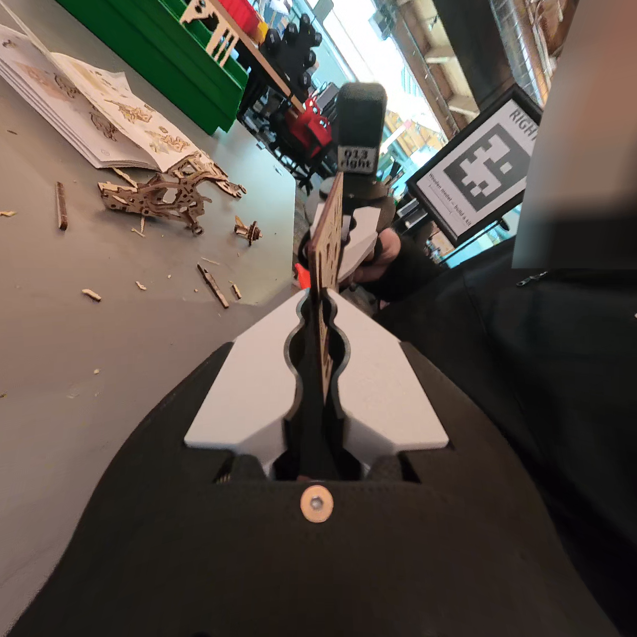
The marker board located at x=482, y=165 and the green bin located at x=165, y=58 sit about 714mm from each other.
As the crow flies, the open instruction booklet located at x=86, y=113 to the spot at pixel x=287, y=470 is 399mm.
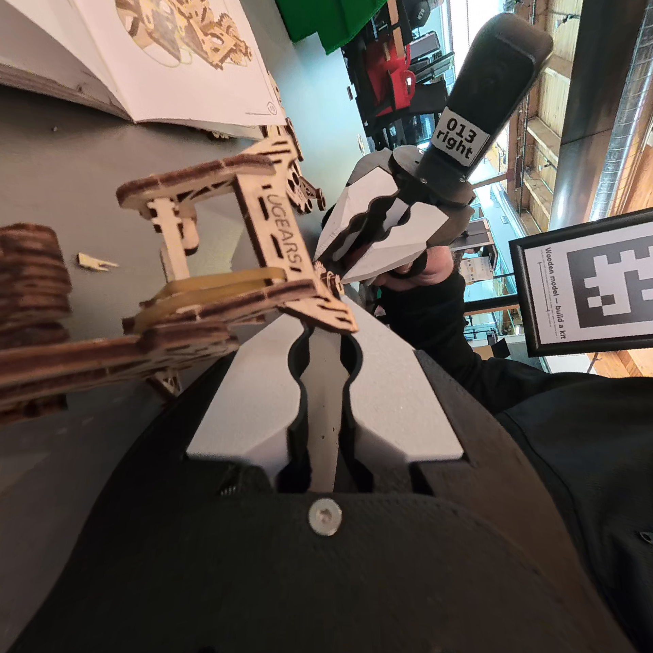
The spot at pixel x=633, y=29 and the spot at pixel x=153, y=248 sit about 4848mm from each other.
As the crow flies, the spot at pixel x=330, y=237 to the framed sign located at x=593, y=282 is 624mm.
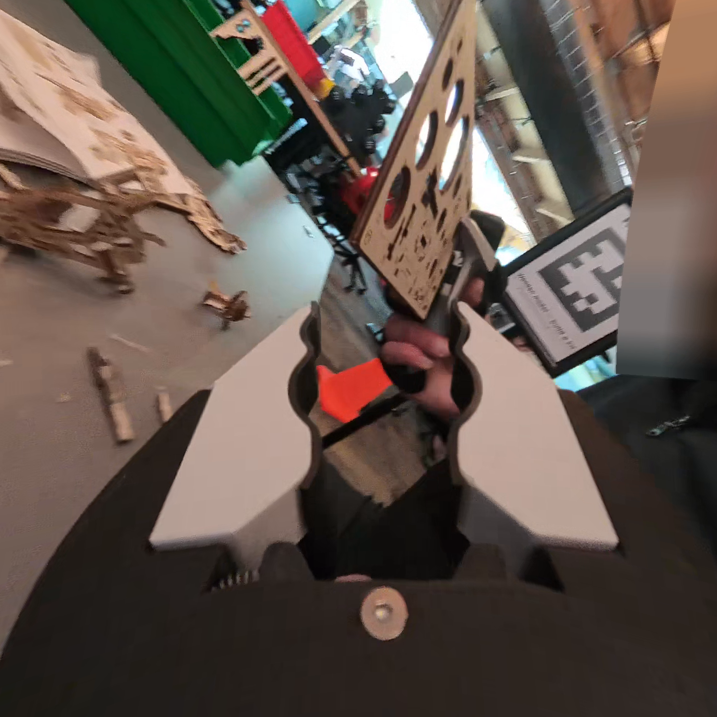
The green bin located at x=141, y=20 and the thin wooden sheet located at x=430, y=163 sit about 471mm from each other.
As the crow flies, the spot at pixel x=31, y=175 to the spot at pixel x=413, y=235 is 252mm.
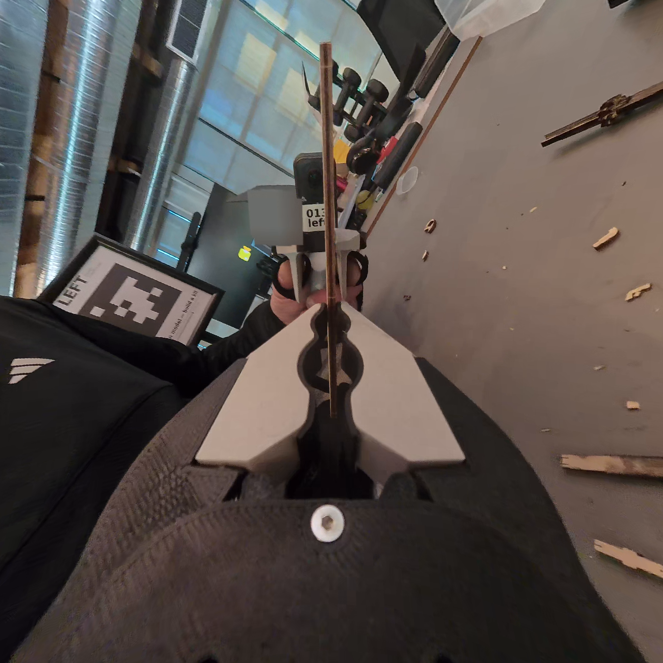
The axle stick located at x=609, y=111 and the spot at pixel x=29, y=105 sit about 3308mm from each other.
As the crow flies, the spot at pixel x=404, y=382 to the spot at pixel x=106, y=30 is 3670mm.
